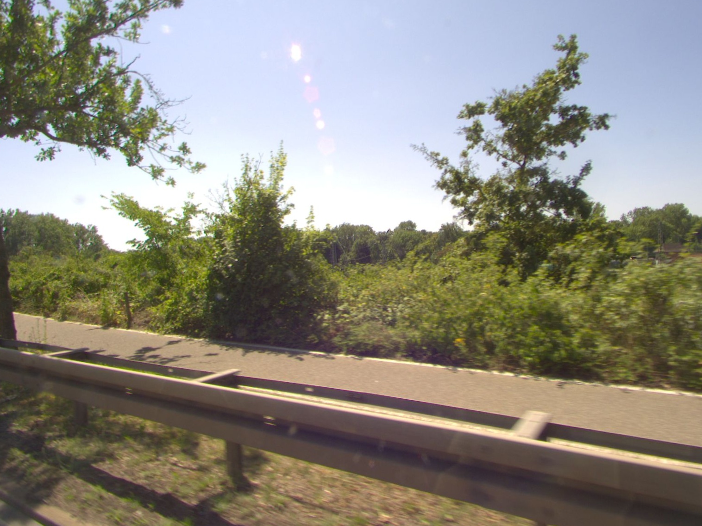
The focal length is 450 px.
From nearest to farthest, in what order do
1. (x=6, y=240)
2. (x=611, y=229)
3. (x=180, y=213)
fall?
(x=6, y=240) → (x=611, y=229) → (x=180, y=213)

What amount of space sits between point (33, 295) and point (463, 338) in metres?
13.7

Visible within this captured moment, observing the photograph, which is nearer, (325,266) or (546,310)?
(546,310)

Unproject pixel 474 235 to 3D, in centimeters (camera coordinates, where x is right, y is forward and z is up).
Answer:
(288, 1052, 63)

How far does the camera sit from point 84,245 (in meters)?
14.6

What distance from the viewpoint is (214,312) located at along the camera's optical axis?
8.35 meters

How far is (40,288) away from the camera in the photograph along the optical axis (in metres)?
13.8

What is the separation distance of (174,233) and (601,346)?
456 inches

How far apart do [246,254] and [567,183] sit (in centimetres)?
822

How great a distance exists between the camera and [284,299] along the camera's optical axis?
8.08 meters

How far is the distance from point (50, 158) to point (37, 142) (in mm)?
566

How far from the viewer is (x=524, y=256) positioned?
10249 mm

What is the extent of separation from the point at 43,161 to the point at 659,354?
10.0 meters

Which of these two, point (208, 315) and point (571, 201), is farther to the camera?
point (571, 201)

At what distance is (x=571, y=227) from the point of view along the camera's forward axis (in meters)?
11.3

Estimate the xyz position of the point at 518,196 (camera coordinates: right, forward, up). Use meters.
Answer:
(4.05, 10.91, 1.55)

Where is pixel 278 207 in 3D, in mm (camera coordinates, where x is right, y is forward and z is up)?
(-1316, 8359, 977)

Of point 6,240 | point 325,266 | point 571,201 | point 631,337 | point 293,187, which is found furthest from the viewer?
point 571,201

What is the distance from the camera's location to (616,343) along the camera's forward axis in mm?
5323

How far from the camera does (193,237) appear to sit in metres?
14.6

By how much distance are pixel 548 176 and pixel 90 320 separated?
39.7 ft

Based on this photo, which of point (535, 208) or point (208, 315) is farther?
point (535, 208)

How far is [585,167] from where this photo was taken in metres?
11.1
